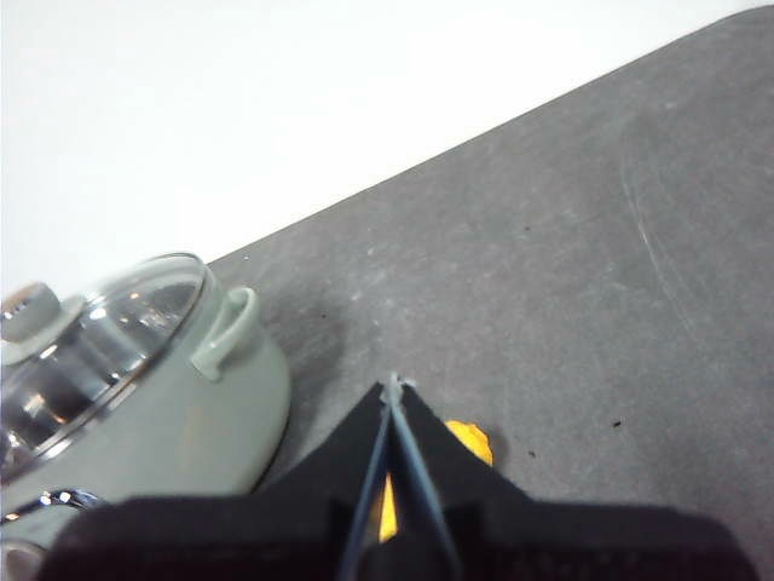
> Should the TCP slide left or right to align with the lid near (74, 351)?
Confirmed: left.
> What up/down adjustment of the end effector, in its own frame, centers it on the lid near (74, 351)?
Shift 14.1 cm down.
